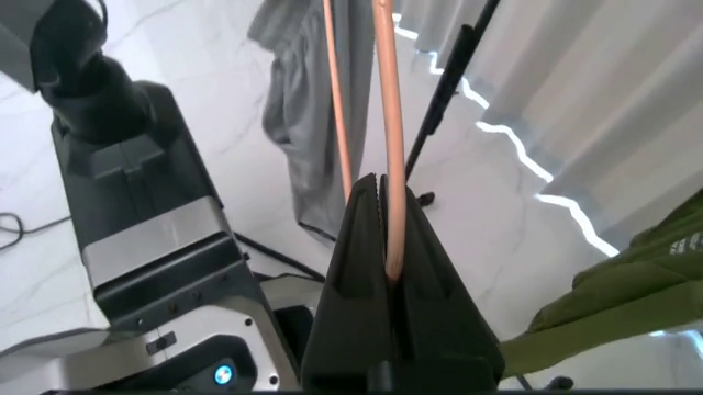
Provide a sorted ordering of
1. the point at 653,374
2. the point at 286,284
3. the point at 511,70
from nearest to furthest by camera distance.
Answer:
1. the point at 286,284
2. the point at 653,374
3. the point at 511,70

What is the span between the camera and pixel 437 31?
5.610 ft

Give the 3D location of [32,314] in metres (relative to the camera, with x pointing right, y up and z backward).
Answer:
(-0.886, -0.335, -0.967)

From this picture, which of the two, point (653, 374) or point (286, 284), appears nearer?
point (286, 284)

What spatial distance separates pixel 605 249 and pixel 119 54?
217.4 cm

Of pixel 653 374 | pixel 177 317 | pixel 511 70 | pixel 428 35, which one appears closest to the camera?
pixel 177 317

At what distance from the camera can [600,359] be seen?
1138 mm

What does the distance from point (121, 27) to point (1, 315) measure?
130.2cm

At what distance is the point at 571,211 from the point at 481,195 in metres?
0.370

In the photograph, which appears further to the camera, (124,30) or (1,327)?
(124,30)

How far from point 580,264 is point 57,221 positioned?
1.798m

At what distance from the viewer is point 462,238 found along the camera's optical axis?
131.7 cm

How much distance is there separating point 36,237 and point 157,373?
1085 millimetres

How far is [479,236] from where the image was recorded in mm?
1331

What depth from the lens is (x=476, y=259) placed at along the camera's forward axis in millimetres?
1279

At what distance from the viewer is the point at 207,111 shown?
57.15 inches

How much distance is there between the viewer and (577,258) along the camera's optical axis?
1321 mm

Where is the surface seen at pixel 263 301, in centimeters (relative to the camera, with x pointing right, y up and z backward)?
(-9.6, -11.7, -38.6)

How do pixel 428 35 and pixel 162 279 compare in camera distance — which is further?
pixel 428 35

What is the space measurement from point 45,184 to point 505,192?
1675 mm

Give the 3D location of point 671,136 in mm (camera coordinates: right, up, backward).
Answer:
(971, 174, -1063)

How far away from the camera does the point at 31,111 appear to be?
130.5cm

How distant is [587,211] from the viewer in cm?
139.7
